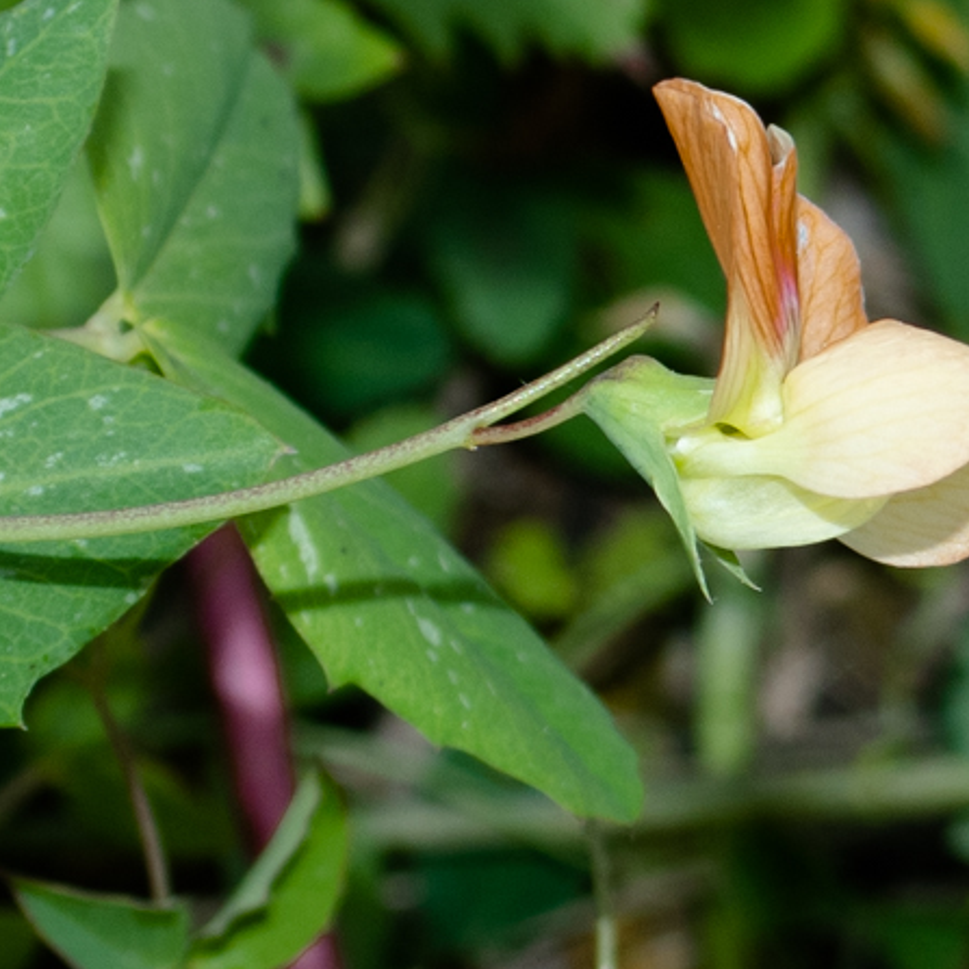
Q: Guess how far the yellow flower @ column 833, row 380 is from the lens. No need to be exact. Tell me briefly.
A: Depth: 0.12 meters.
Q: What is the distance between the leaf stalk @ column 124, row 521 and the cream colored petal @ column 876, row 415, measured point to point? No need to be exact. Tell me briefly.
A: Estimated: 0.03 meters.
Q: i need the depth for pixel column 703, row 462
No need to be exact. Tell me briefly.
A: Estimated at 0.12 meters.
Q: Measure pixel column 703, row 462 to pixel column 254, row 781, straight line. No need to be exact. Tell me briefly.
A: About 0.06 meters, straight-line.
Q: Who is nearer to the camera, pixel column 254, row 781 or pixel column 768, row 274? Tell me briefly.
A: Pixel column 768, row 274 is nearer the lens.
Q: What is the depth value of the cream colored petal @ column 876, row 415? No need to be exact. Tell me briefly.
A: 0.12 meters, roughly.
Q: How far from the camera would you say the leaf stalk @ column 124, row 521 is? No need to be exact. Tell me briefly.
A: That's 0.12 meters.
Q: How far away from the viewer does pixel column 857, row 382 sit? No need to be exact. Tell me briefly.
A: Its depth is about 0.12 meters.
